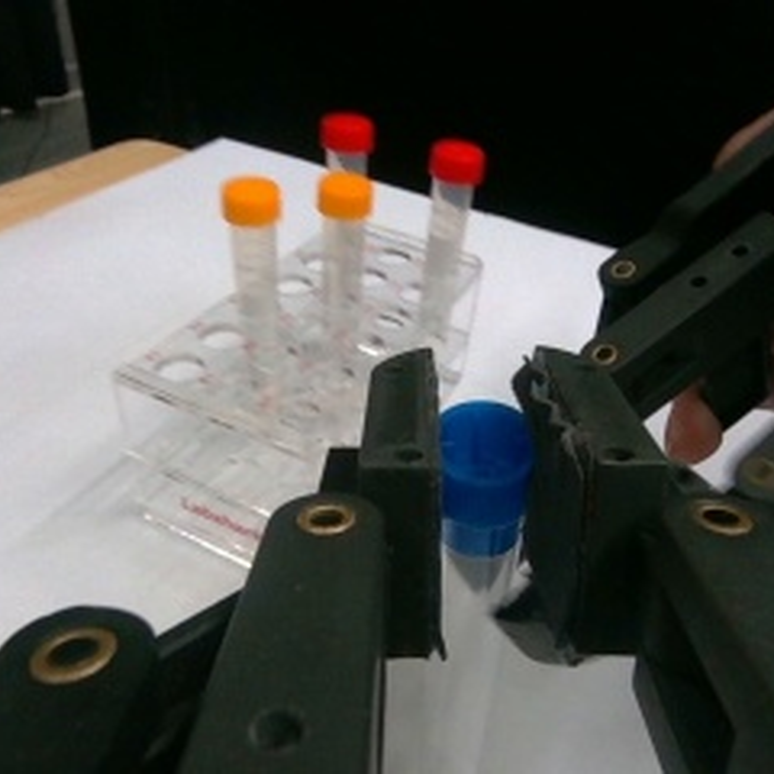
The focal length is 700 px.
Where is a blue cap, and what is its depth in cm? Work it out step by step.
Position in the image: (485, 430)
Opposite edges: (485, 401), (485, 553)
Size in the image = 553 - 401 = 152 px
Actual size ≈ 2.0 cm
Depth = focal length × actual size / size in the image = 700 × 2.0 / 152 = 9.2 cm
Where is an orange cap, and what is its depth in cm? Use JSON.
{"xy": [253, 201], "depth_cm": 24.8}
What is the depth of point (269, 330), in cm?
27.2
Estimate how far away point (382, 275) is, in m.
0.319
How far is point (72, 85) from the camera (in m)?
2.462
